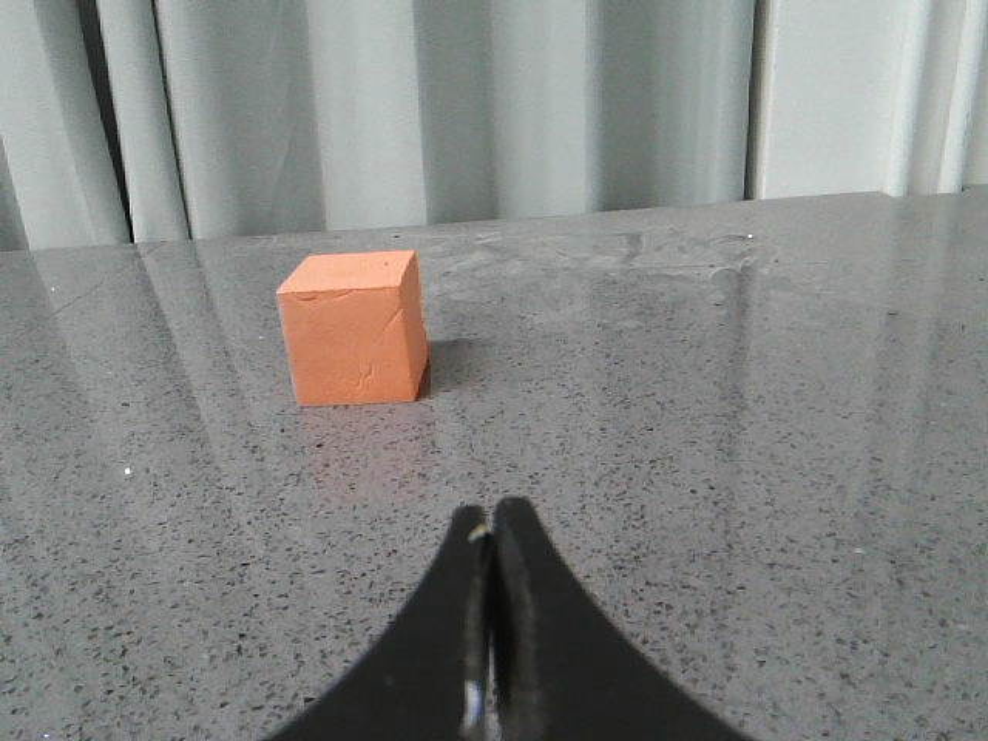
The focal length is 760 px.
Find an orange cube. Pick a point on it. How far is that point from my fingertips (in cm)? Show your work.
Where the fingertips would meet: pixel (508, 561), depth ≈ 11.7 cm
Orange cube: pixel (348, 307), depth ≈ 36.3 cm
Forward = object depth - fingertip depth = 36.3 - 11.7 = 24.6 cm
Right of the fingertips ≈ -7.0 cm
Down from the fingertips ≈ -5.3 cm
Total distance = sqrt(forward^2 + right^2 + down^2) = sqrt(24.6^2 + (-7.0)^2 + (-5.3)^2) = 26.1 cm
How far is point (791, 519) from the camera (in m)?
0.271
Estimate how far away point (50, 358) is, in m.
0.472
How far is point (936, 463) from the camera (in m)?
0.296
